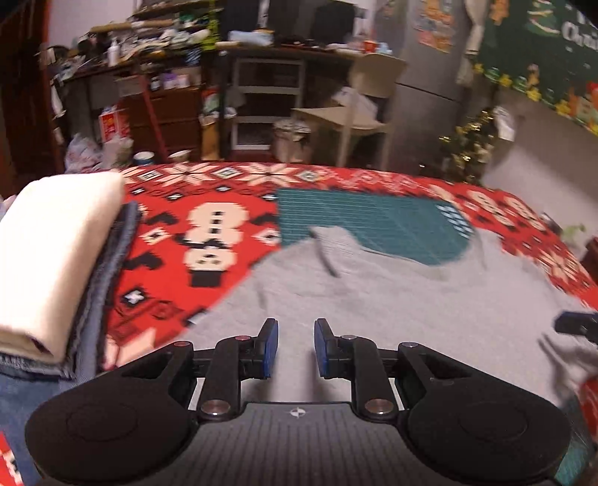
**Question:** Work out which of point (279,394) and point (283,160) is closer to the camera.
**Answer:** Pretty sure it's point (279,394).

**Question:** Work out which of point (313,338) and point (181,191) is closer to the camera.
**Answer:** Pretty sure it's point (313,338).

**Question:** Work out which of point (487,109) and point (346,277) is closer to the camera.
**Answer:** Pretty sure it's point (346,277).

**Question:** What's the camera's distance to point (166,43)?
**Answer:** I'd estimate 1.082 m.

**Question:** How far from point (487,109) is point (279,394)?
**Answer:** Somewhere around 1.733 m.

**Question:** Please estimate how far point (283,160) lies from point (346,277).
**Answer:** Around 1.560 m.

